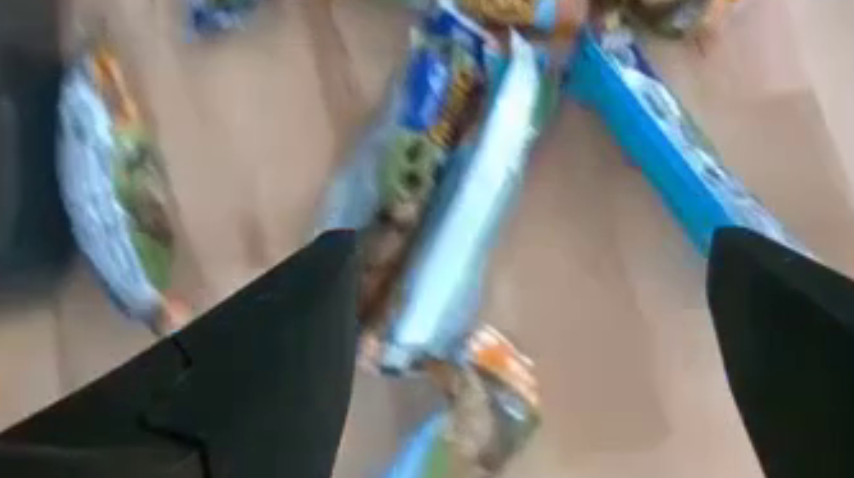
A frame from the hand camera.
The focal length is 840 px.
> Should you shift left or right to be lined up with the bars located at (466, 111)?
left
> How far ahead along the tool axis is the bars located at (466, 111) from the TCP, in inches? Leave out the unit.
7.8
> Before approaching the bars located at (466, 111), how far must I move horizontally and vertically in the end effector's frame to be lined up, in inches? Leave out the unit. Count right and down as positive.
(-0.5, 1.8)
